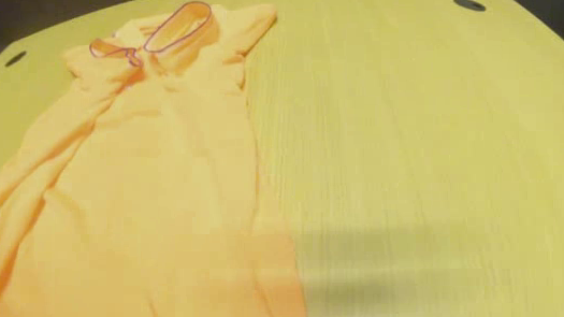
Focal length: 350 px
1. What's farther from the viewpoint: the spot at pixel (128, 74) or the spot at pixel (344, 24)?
The spot at pixel (344, 24)
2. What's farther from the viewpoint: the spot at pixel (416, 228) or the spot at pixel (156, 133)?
The spot at pixel (156, 133)
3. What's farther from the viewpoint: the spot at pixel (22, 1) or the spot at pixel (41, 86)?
The spot at pixel (22, 1)
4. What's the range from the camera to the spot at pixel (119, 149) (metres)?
0.257 m
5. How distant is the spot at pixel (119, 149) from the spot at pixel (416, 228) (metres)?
0.228 m
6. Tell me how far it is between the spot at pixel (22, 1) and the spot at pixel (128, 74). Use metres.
0.566 m
